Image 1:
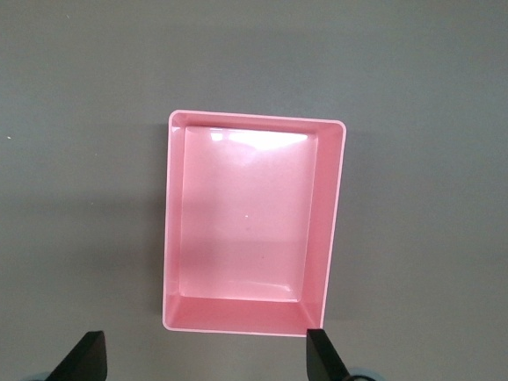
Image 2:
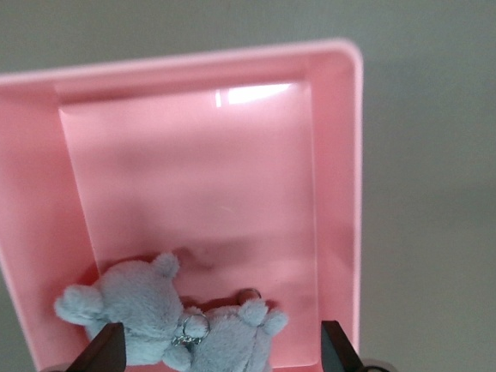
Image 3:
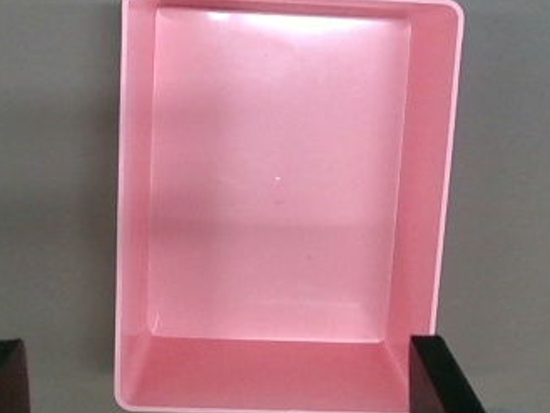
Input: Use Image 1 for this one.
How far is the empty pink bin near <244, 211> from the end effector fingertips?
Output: It's 42.0 centimetres.
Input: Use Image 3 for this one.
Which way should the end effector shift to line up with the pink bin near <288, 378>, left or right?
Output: I'm going with right.
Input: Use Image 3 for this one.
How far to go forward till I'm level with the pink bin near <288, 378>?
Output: Roughly 34.9 centimetres.
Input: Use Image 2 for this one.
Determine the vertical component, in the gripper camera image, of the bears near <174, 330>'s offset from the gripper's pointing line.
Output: Move 6.0 centimetres down.
